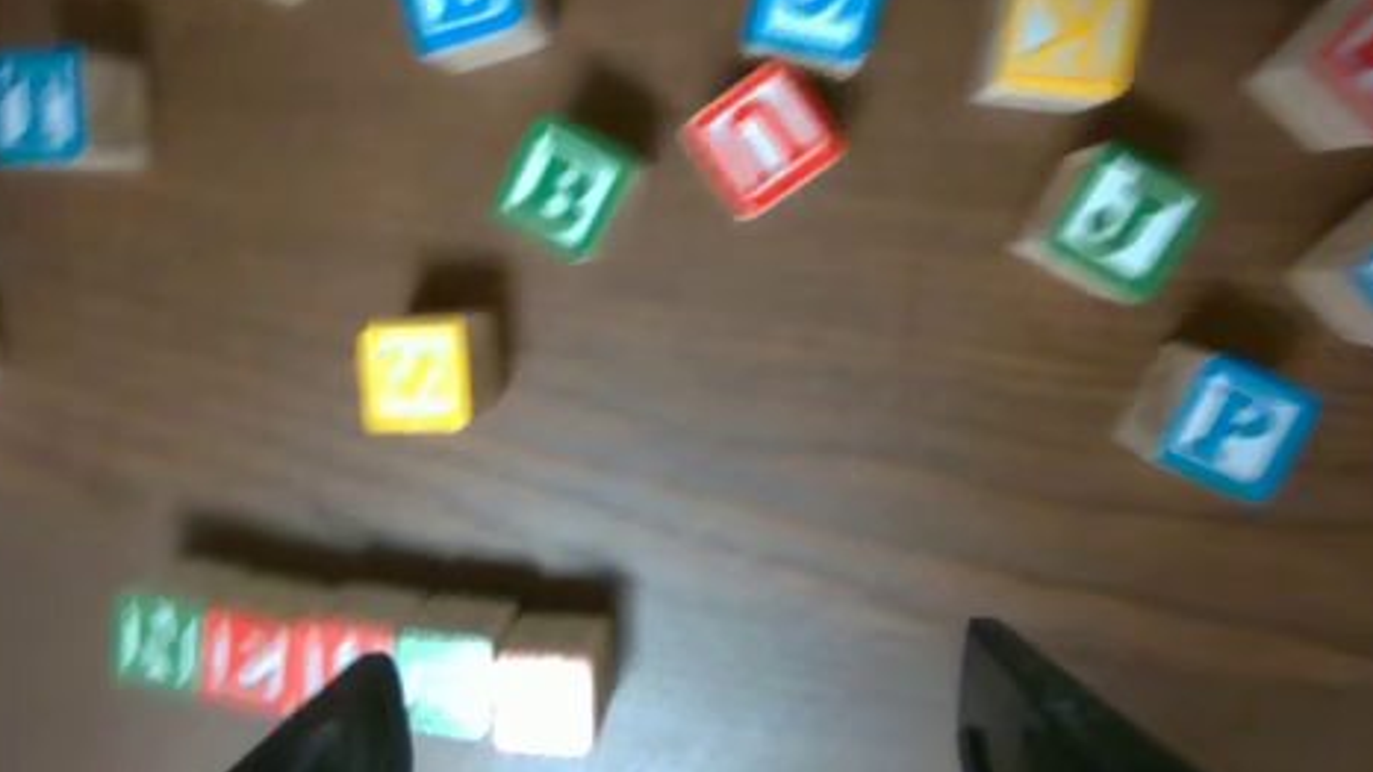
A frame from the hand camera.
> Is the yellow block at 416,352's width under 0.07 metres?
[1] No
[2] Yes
2
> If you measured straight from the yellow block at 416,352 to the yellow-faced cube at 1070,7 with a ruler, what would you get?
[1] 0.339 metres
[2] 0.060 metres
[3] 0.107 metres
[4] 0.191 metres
4
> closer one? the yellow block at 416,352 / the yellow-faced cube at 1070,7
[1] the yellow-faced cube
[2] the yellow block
1
